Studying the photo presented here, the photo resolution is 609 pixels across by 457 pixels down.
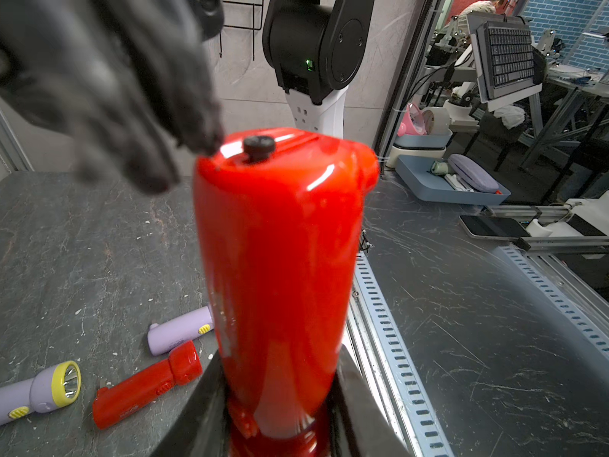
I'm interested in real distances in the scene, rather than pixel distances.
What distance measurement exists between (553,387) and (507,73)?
1.962 ft

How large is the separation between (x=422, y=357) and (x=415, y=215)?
1.186 feet

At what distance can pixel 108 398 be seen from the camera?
28.9 cm

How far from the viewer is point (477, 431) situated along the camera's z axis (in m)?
0.36

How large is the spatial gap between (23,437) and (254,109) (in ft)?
2.24

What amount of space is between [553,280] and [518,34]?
0.55 m

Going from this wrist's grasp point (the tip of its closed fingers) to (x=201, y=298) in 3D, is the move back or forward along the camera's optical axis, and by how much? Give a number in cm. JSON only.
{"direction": "forward", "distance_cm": 33.0}

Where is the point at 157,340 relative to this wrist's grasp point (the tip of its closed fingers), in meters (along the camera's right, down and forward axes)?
(-0.197, 0.099, 0.247)

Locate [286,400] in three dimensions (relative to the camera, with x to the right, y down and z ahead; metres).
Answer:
(-0.005, 0.040, 0.065)

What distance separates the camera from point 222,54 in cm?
57.1

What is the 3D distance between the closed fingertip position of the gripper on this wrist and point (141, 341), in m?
0.37

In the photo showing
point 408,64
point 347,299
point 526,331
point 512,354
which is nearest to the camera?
point 347,299

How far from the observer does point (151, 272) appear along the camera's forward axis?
1.461 feet

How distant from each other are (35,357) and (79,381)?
0.08m

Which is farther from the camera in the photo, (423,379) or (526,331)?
(526,331)

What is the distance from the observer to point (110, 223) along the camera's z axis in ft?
1.68

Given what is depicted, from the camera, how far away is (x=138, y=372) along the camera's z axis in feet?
1.03

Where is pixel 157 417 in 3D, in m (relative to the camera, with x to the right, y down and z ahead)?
(-0.185, 0.221, 0.311)

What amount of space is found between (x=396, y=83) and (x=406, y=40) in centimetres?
9.2

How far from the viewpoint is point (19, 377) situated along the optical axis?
1.005ft

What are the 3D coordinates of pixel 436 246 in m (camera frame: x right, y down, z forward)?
(0.294, 0.037, 0.613)

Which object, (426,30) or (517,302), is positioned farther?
(426,30)

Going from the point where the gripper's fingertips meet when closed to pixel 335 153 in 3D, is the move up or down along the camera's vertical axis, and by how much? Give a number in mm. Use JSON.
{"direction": "up", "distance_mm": 62}

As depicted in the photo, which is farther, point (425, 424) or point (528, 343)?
point (528, 343)

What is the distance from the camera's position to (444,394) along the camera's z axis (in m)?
0.39

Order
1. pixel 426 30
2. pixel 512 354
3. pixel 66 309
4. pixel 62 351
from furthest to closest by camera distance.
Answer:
pixel 426 30 > pixel 512 354 > pixel 66 309 > pixel 62 351

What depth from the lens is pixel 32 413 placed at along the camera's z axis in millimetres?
287
